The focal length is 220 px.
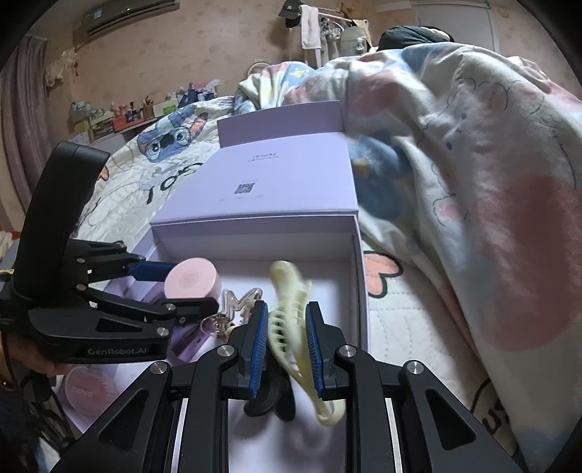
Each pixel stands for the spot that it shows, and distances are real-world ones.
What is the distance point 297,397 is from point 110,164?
0.731 metres

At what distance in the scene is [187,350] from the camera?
156mm

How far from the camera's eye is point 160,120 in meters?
0.546

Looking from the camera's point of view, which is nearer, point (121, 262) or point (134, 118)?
point (121, 262)

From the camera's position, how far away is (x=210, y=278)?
0.561 ft

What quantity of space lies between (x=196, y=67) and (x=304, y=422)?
2022mm

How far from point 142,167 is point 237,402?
67.0cm

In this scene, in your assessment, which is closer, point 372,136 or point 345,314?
point 345,314

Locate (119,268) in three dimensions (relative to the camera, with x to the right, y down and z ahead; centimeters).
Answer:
(-14.0, 1.7, 14.9)

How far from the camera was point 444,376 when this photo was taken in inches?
4.87

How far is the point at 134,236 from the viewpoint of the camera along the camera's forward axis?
308mm

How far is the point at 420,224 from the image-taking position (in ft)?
0.617

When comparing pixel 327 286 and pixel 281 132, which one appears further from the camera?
pixel 281 132

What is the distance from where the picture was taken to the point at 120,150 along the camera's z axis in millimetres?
489

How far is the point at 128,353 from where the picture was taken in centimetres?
8.4

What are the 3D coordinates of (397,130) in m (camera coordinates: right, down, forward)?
(0.131, -0.141, 0.218)

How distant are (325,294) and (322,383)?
12.6 centimetres
